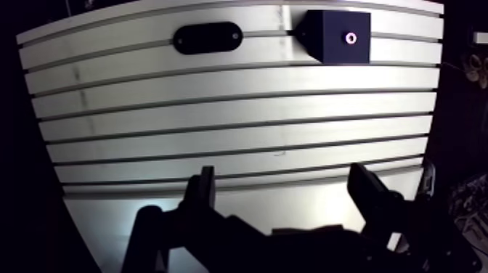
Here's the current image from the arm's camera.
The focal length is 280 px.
<question>Estimate the actual length of the black oval holder. In mm, please.</question>
<answer>107 millimetres</answer>
<question>How far away does the black oval holder sit from the point where this was shot (mm)?</question>
<answer>389 millimetres</answer>
<question>which one is more distant the dark block or the table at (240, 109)</question>
<answer>the table</answer>
